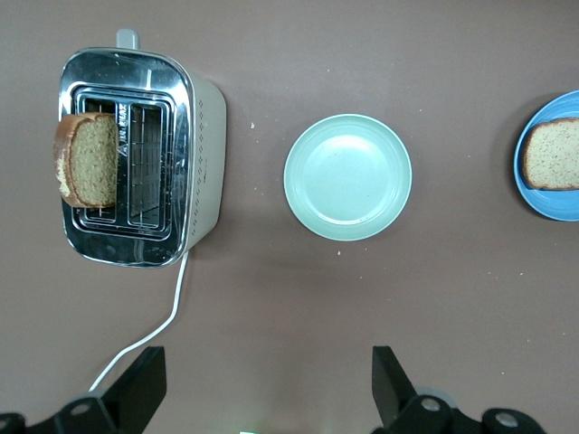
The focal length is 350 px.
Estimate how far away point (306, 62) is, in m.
0.535
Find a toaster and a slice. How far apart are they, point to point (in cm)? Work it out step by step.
Toaster: pixel (167, 110), depth ≈ 38.1 cm
Slice: pixel (87, 136), depth ≈ 37.0 cm
Difference in the image plane ≈ 8.7 cm
Depth difference = 38.1 - 37.0 = 1.1 cm
Distance = √(difference in the image plane² + depth difference²) = √(8.7² + 1.1²) = 8.8 cm
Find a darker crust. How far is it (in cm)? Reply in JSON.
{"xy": [537, 127], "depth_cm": 52.2}
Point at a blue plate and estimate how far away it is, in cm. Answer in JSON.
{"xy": [557, 205], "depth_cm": 55.5}
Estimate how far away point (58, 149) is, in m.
0.348
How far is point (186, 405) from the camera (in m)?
0.677
